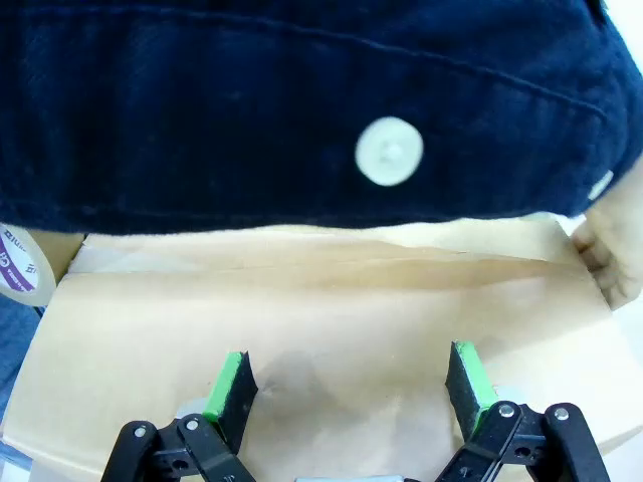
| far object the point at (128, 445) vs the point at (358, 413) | point at (358, 413) |
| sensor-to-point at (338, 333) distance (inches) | 6.8 |
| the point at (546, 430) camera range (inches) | 3.3 |
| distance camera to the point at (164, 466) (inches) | 3.4 |
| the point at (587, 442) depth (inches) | 2.8 |
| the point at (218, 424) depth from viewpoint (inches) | 4.0 |
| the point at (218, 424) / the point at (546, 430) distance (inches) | 4.0 |
